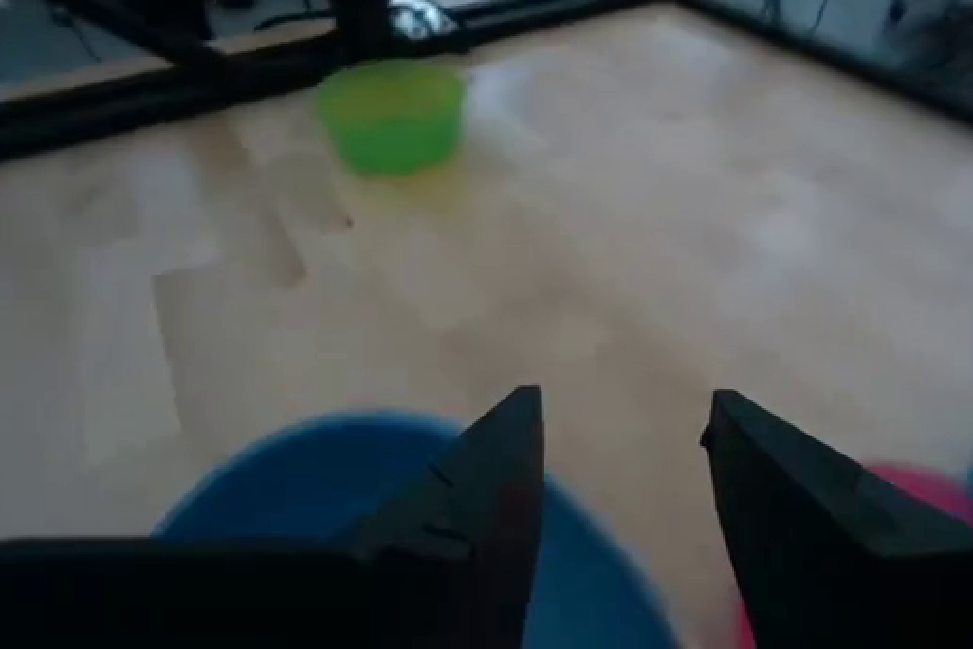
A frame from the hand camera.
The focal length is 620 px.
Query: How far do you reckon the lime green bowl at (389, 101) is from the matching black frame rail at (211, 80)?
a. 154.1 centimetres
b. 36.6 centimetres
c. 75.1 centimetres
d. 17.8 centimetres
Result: d. 17.8 centimetres
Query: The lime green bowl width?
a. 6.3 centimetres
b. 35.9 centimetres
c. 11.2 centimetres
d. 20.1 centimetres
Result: c. 11.2 centimetres
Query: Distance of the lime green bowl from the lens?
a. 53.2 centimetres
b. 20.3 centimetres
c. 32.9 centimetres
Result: a. 53.2 centimetres
